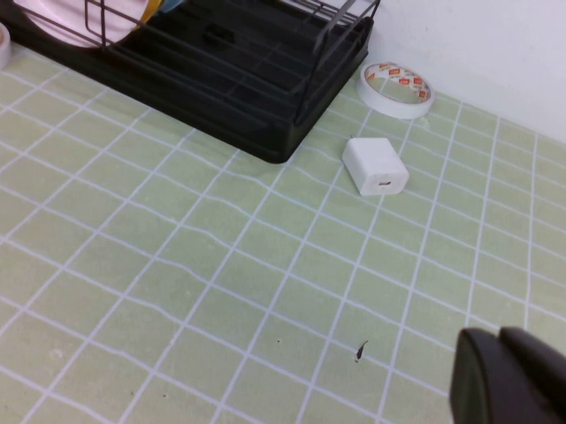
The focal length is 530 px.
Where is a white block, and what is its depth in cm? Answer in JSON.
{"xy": [374, 165], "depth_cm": 50.0}
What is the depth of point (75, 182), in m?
0.438
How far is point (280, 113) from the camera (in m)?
0.509
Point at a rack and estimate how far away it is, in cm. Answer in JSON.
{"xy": [248, 71], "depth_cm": 58.9}
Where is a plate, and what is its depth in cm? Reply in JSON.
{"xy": [65, 12], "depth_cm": 51.5}
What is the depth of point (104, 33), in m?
0.518
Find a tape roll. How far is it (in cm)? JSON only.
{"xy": [390, 88], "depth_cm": 65.4}
